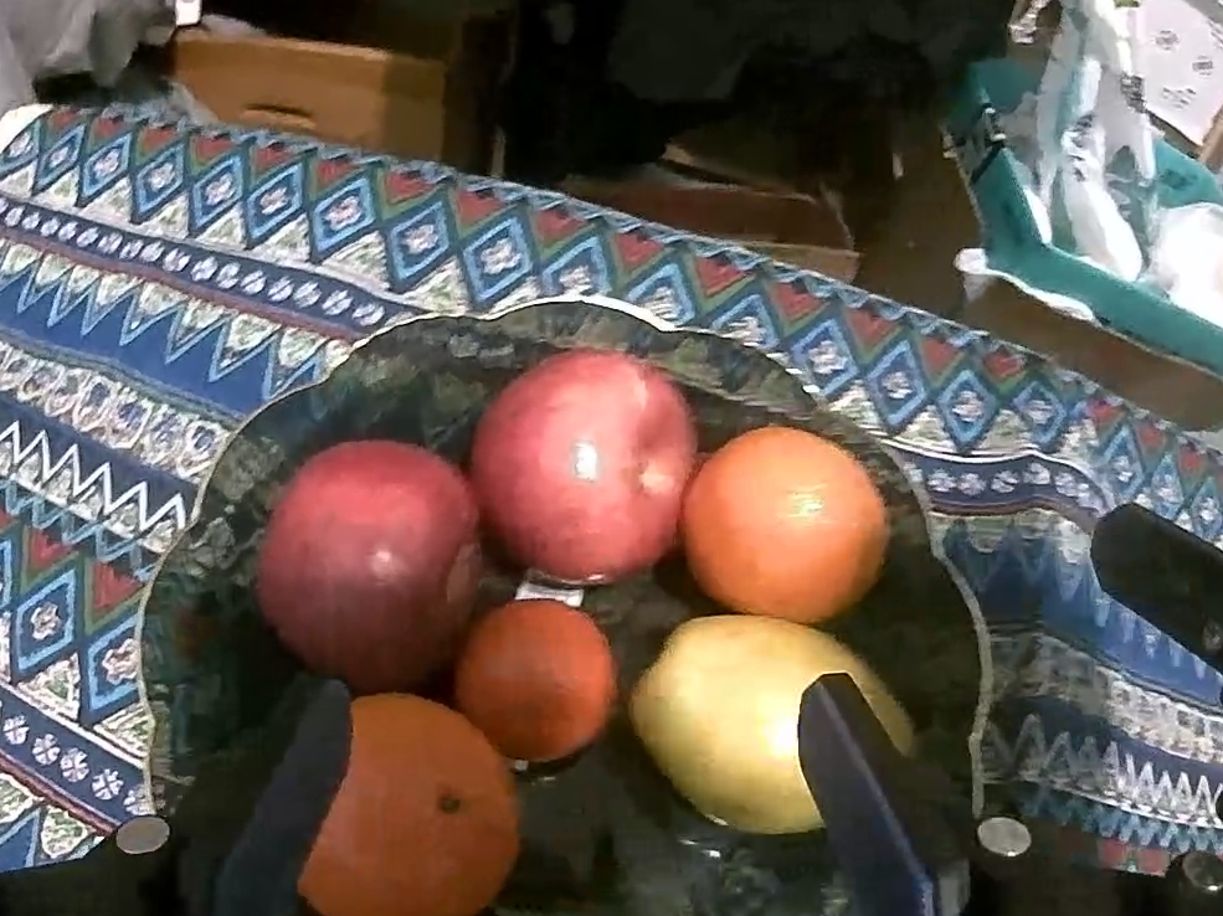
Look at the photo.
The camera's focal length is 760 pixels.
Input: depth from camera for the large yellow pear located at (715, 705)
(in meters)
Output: Approximately 0.191m.
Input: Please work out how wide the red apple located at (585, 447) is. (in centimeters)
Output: Somewhere near 6.3cm.
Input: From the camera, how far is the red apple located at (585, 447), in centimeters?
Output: It's about 21.0cm away.
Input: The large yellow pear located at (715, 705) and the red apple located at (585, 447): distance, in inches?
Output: 3.1in
